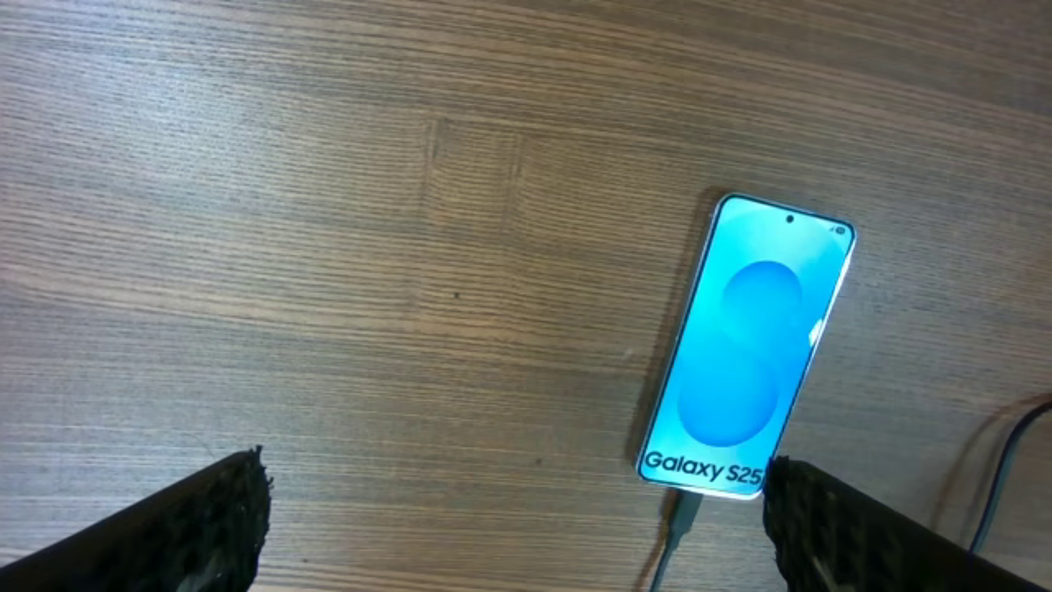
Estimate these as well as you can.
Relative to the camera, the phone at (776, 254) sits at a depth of 0.24 m.
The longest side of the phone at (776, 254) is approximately 0.14 m.
